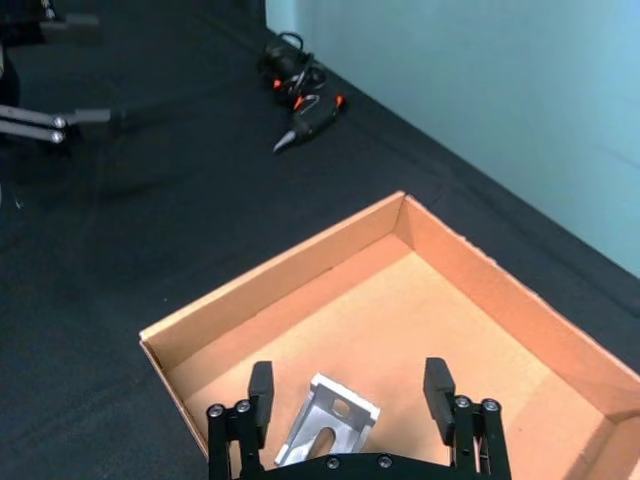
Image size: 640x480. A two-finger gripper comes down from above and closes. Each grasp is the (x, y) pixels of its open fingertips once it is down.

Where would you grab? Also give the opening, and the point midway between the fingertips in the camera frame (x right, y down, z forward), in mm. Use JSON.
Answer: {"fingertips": [[263, 92], [341, 82]], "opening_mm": 89, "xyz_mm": [-17, -163, 418]}

